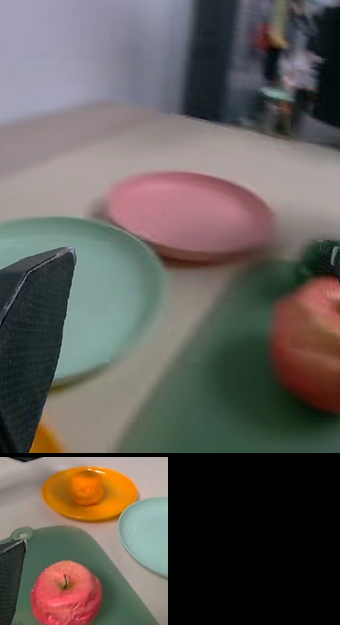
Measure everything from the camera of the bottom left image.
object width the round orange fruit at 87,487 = 7.3 centimetres
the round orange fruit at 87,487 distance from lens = 41.2 centimetres
